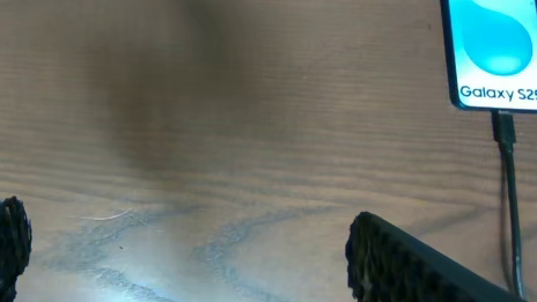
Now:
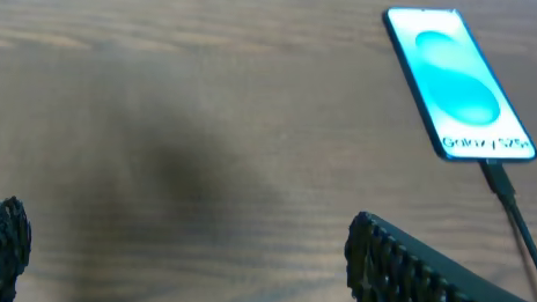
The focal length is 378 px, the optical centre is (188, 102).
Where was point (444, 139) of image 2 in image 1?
[463, 87]
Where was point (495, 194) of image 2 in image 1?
[497, 143]
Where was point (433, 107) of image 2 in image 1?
[460, 52]
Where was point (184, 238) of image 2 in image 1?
[206, 168]
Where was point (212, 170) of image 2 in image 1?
[234, 109]
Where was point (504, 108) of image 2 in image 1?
[536, 56]
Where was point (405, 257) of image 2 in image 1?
on the gripper
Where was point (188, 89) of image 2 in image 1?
[216, 26]
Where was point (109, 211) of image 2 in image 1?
[143, 142]
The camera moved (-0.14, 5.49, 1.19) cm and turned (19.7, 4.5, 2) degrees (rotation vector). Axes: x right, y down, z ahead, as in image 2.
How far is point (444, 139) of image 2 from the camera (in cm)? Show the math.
Same point in image 1: (463, 87)
Lens distortion: small
Without the rotation = (463, 87) rotated by (-19.7, -4.5, -2) degrees = (432, 209)
Shift in y = 209 − 139 = 70 px
Pixels from centre = 209 − 102 = 107 px
Depth = (focal length × move down − pixels from centre × move ahead) ÷ shift = (378 × 5.49 − 107 × 1.19) ÷ 70 = (2075.22 − 127.33) ÷ 70 = 1947.89 ÷ 70 = 27.8 cm
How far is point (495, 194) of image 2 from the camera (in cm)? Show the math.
Same point in image 1: (497, 143)
Lens distortion: small
Without the rotation = (497, 143) rotated by (-19.7, -4.5, -2) degrees = (480, 267)
Shift in y = 267 − 194 = 73 px
Pixels from centre = 267 − 102 = 165 px
Depth = (focal length × move down − pixels from centre × move ahead) ÷ shift = (378 × 5.49 − 165 × 1.19) ÷ 73 = (2075.22 − 196.35) ÷ 73 = 1878.87 ÷ 73 = 25.7 cm
